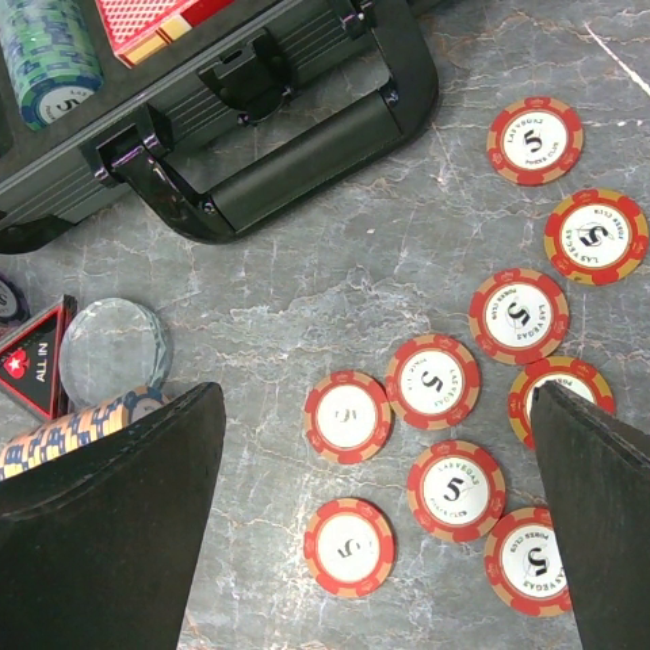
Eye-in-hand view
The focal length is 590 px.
Relative to the hand, does the red-black triangle marker near 20,362 fall on the left or right?
Options: left | right
left
Give the along-axis distance from the fingertip plane to the case handle near 379,122.
Options: 6 inches | 24 inches | 12 inches
6 inches
How far must the jaws travel forward to reach the level of the red-black triangle marker near 20,362?
Options: 4 inches | 7 inches
4 inches
